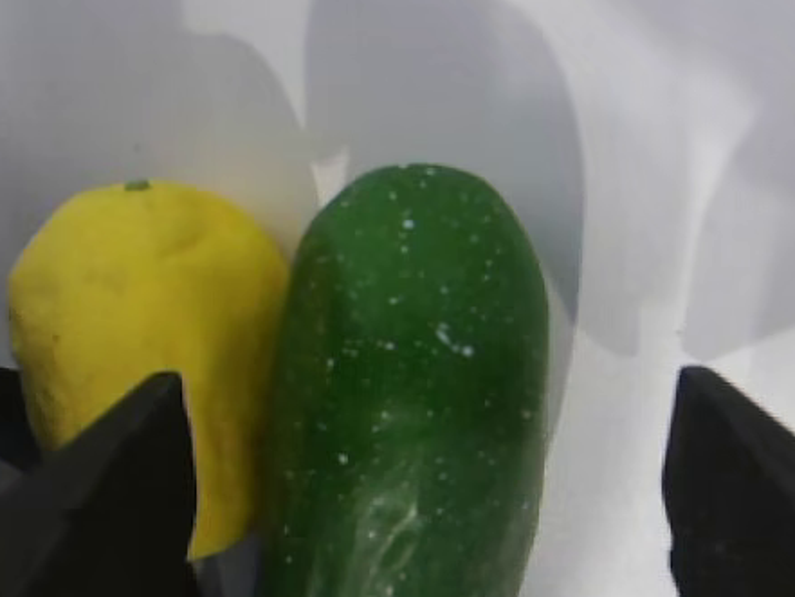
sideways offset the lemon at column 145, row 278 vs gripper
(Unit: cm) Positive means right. -4.3
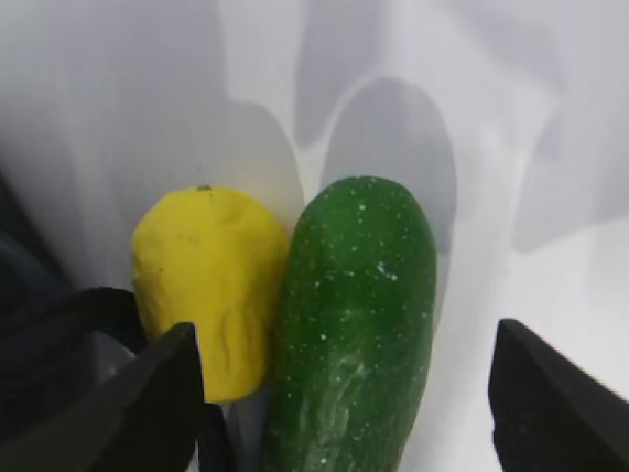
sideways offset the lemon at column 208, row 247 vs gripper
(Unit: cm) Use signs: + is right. -3.7
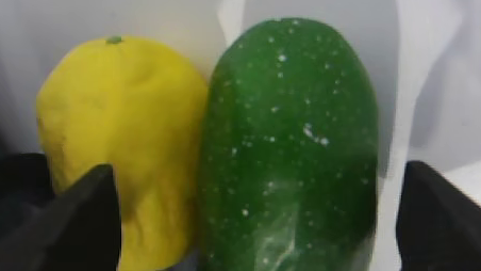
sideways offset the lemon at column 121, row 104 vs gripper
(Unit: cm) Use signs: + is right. -3.2
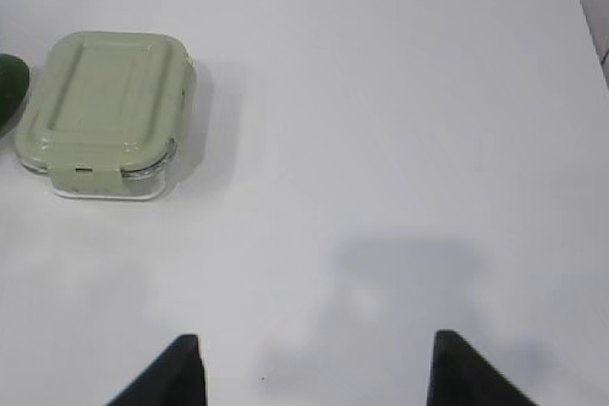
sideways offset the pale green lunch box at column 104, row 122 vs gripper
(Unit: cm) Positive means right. -13.1
